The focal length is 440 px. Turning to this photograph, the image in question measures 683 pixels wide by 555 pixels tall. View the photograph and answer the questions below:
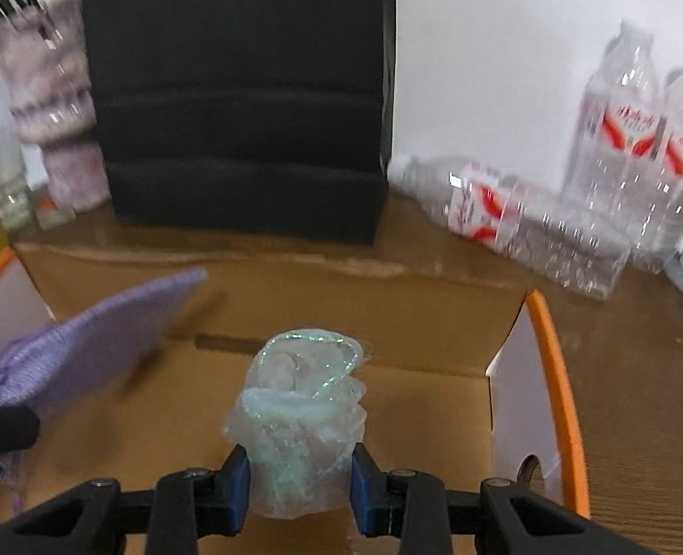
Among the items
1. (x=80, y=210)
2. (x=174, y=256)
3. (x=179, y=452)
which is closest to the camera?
(x=179, y=452)

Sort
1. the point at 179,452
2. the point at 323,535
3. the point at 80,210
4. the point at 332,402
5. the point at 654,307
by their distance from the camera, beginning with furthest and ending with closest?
1. the point at 80,210
2. the point at 654,307
3. the point at 179,452
4. the point at 323,535
5. the point at 332,402

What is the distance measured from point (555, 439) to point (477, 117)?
331 mm

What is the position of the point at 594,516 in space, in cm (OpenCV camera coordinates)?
(14.3, 12.1, 18.1)

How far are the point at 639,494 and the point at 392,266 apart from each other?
0.200 m

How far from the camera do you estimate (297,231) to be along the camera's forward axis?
36.8 centimetres

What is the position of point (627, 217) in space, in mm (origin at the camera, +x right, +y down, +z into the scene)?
(280, -71, 359)

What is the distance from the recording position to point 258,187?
1.158 feet

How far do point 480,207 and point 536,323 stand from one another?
0.553 feet

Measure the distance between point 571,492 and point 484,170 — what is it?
0.932ft

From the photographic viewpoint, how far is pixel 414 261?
0.351 meters

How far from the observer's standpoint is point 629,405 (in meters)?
0.240

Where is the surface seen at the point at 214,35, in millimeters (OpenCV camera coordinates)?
(-89, -188, 285)

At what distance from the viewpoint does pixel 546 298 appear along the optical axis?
0.321m

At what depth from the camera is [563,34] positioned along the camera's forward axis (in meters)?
0.316

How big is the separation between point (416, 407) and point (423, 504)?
162 mm

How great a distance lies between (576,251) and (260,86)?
0.897ft

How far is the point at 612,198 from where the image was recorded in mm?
355

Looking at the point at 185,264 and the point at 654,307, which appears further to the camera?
the point at 654,307

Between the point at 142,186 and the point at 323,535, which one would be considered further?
the point at 142,186

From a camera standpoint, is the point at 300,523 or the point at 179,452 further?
the point at 179,452

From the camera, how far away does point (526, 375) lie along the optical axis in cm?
19.1

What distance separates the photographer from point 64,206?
417mm
